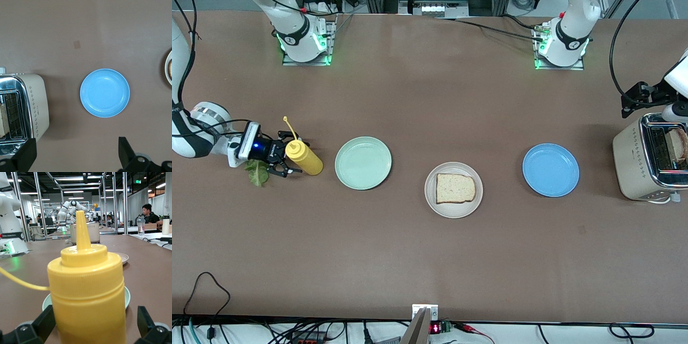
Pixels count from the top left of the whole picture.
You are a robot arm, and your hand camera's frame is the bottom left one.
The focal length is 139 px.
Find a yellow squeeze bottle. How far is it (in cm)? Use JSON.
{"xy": [85, 297], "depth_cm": 9.2}
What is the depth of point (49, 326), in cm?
13.3
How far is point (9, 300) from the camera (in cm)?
37.3
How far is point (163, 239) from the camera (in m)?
1.142
